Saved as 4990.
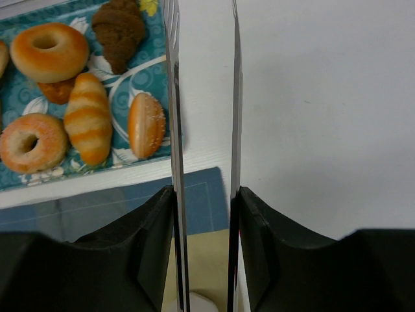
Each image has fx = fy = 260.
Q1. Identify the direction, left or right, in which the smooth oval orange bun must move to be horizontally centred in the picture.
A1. Right

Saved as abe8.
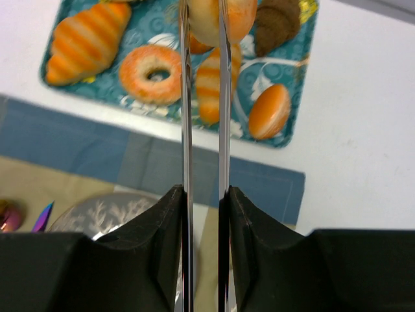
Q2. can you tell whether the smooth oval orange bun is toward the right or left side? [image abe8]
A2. Right

